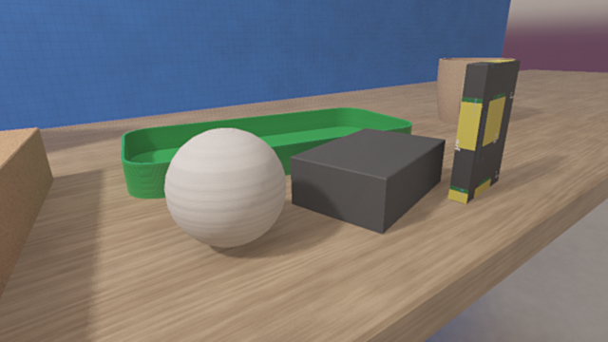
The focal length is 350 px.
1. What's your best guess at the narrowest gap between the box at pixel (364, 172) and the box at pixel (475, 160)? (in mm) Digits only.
15
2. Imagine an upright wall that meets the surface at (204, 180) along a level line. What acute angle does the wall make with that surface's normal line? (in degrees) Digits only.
63
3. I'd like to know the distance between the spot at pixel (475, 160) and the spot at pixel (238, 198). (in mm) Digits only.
167
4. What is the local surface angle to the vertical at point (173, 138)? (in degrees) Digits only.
0
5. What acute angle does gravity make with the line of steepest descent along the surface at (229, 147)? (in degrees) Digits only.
57
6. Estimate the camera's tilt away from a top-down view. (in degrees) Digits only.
70
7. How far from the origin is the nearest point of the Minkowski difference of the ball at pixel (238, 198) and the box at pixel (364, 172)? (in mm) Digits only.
24
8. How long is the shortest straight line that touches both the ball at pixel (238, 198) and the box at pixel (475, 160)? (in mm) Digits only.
124
